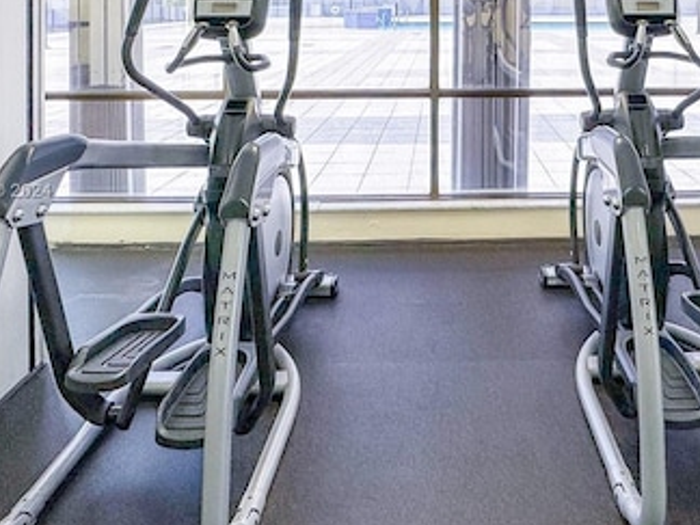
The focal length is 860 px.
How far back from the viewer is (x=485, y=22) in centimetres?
530

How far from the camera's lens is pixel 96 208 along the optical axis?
5.50m

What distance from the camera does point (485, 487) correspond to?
245cm

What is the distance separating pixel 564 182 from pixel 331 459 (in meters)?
3.35

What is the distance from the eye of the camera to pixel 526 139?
545 cm

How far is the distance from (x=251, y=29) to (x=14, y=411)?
154 cm

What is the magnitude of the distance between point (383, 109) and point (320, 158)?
51 centimetres

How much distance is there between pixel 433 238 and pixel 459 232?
0.17 m

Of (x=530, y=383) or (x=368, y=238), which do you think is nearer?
(x=530, y=383)

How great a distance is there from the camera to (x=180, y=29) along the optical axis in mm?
5721

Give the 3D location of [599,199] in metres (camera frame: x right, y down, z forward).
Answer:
(1.05, -0.26, 3.51)

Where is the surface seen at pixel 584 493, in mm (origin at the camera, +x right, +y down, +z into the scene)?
(648, 635, 2369)

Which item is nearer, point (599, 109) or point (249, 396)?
point (249, 396)

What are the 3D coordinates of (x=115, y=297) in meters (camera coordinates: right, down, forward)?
(-1.14, 0.16, 4.50)

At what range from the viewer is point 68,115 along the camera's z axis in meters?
5.72

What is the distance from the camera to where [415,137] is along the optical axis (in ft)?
18.1

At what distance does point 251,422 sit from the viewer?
8.89 ft

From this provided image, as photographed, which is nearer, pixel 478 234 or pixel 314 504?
pixel 314 504

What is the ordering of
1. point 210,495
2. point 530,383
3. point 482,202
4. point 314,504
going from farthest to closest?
point 482,202 → point 530,383 → point 314,504 → point 210,495

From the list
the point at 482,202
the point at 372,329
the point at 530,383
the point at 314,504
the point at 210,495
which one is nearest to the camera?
the point at 210,495

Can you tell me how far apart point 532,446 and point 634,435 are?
33cm

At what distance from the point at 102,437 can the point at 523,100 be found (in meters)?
3.49

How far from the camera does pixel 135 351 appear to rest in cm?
261
